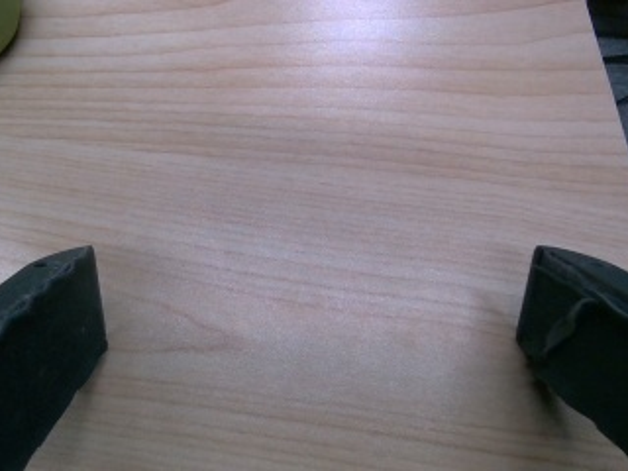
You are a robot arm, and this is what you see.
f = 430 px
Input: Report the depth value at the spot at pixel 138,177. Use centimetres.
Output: 11.2 centimetres or so.
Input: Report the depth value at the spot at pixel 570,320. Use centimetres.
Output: 7.4 centimetres or so.
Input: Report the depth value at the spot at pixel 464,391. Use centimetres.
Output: 9.5 centimetres or so.
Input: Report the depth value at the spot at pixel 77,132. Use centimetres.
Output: 11.7 centimetres or so.
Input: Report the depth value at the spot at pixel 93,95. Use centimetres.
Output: 12.4 centimetres or so.
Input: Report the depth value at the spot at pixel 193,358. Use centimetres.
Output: 9.3 centimetres or so.
